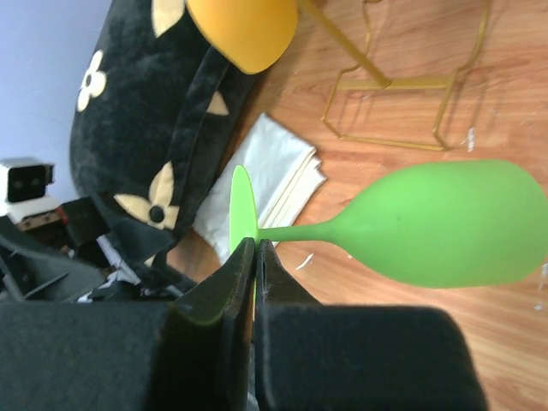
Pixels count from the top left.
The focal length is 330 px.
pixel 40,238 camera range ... 0.338 metres
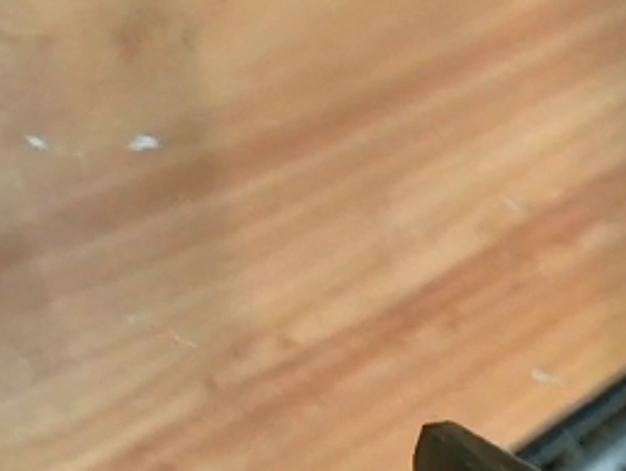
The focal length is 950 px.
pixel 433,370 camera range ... 0.285 metres
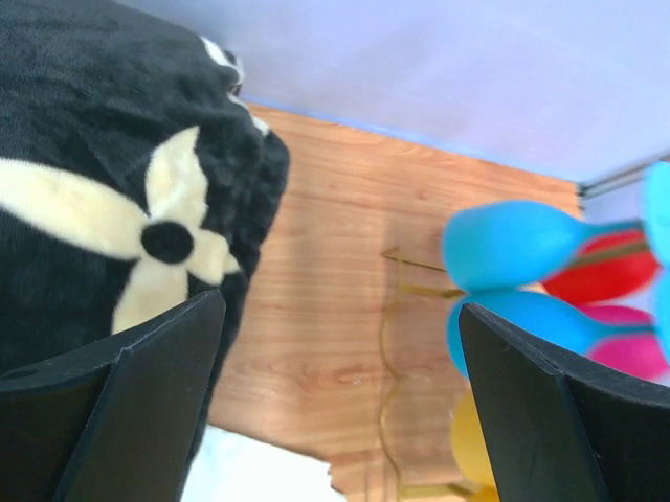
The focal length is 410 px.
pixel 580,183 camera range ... 0.839 metres
